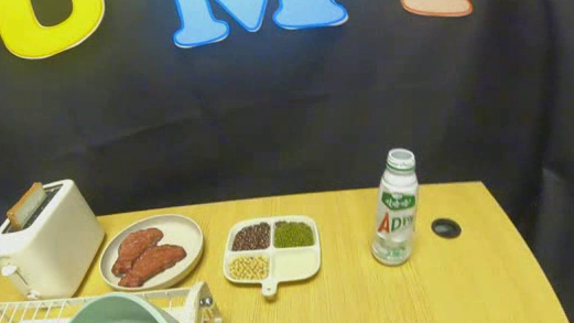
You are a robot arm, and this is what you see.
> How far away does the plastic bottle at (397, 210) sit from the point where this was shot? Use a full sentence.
In camera coordinates, the plastic bottle at (397, 210) has a depth of 473 millimetres.
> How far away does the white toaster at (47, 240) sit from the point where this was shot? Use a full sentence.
In camera coordinates, the white toaster at (47, 240) has a depth of 495 millimetres.
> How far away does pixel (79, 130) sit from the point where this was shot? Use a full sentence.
In camera coordinates, pixel (79, 130) has a depth of 739 millimetres.
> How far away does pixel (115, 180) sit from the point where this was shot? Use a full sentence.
In camera coordinates, pixel (115, 180) has a depth of 807 millimetres.
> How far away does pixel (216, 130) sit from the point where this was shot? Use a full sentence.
In camera coordinates, pixel (216, 130) has a depth of 779 millimetres.
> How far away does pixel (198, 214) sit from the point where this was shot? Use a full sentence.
In camera coordinates, pixel (198, 214) has a depth of 728 millimetres.
